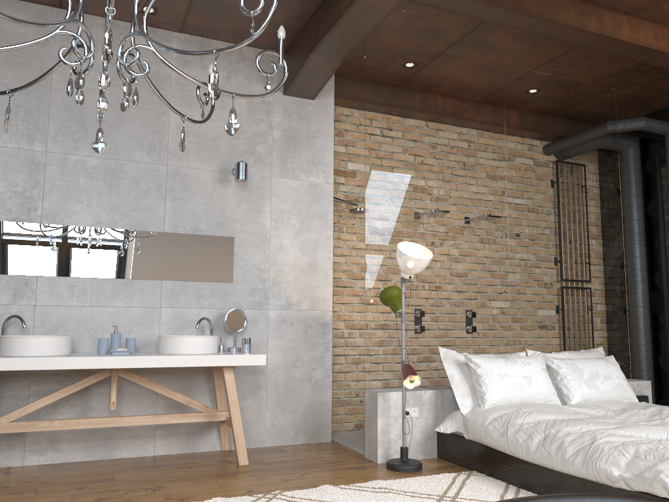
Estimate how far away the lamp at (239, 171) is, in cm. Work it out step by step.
Endpoints: (239, 161), (239, 181)
True span ~ 16.6 cm
Span in pixels = 181 - 161 = 20 px
Focal length ~ 580 px
Distance = focal length * true span / span in pixels = 580 * 16.6 / 20 = 481.4 cm
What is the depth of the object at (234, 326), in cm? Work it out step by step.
Endpoints: (233, 308), (239, 353)
True span ~ 35.5 cm
Span in pixels = sqrt((239 - 233)**2 + (353 - 308)**2) = 45 px
Distance = focal length * true span / span in pixels = 580 * 35.5 / 45 = 457.6 cm
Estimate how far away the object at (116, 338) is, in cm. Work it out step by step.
Endpoints: (116, 324), (114, 349)
True span ~ 17.8 cm
Span in pixels = sqrt((116 - 114)**2 + (349 - 324)**2) = 25 px
Distance = focal length * true span / span in pixels = 580 * 17.8 / 25 = 413.0 cm
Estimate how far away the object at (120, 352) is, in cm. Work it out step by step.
Endpoints: (109, 352), (131, 352)
True span ~ 15.3 cm
Span in pixels = 131 - 109 = 22 px
Distance = focal length * true span / span in pixels = 580 * 15.3 / 22 = 403.4 cm
